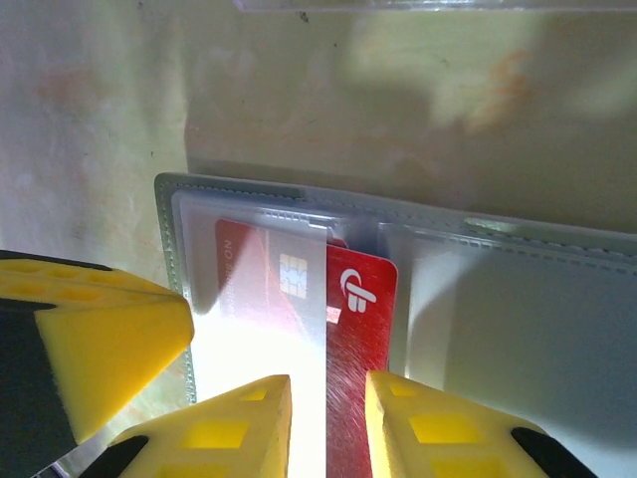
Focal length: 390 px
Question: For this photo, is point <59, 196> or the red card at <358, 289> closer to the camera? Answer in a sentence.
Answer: Looking at point <59, 196> and the red card at <358, 289>, what sits nearer the lens is the red card at <358, 289>.

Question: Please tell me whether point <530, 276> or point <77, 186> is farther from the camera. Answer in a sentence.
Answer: As for point <530, 276> and point <77, 186>, the farther away is point <77, 186>.

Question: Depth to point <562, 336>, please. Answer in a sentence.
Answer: Point <562, 336> is at a depth of 7.4 centimetres.

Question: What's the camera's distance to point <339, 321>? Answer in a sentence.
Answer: Point <339, 321> is at a depth of 9.6 centimetres.

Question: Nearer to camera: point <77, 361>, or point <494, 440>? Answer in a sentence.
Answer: Comparing point <77, 361> and point <494, 440>, the smaller distance from the camera belongs to point <494, 440>.

